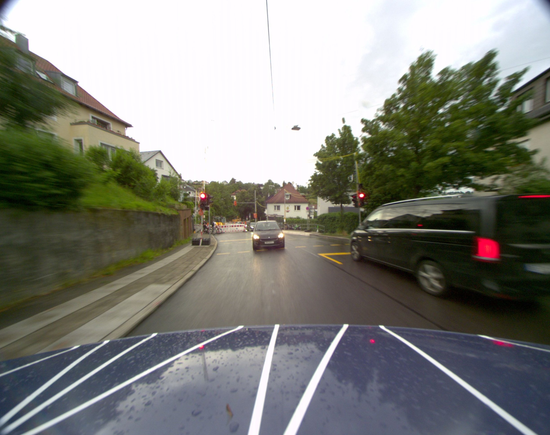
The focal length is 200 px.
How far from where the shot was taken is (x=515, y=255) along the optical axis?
2777mm

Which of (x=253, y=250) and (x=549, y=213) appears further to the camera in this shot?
(x=253, y=250)

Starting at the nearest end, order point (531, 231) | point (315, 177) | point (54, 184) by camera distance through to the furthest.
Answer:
1. point (531, 231)
2. point (54, 184)
3. point (315, 177)

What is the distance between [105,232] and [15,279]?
242 centimetres

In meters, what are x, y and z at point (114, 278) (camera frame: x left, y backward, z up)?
(4.52, -5.76, -1.71)

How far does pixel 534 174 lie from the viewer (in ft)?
29.6

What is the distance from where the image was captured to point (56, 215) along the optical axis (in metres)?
4.47

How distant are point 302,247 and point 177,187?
1718 cm

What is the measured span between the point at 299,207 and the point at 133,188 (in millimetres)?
49086

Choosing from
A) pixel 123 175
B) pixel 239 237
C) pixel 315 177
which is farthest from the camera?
pixel 239 237

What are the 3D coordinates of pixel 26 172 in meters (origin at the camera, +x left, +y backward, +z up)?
(4.49, -3.77, 0.80)

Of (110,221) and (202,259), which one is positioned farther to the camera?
(202,259)

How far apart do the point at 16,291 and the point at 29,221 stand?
129cm

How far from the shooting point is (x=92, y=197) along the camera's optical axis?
7116 mm

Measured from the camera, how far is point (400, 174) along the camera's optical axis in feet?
31.6

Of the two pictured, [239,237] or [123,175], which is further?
[239,237]

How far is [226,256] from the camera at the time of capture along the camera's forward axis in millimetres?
9648

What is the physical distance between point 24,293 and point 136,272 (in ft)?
8.68

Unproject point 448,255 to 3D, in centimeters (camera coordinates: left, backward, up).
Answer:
(-298, -343, -66)

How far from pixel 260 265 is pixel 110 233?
4.74 meters

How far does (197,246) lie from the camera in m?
11.7

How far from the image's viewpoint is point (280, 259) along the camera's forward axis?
8.27 metres

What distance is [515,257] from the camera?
110 inches
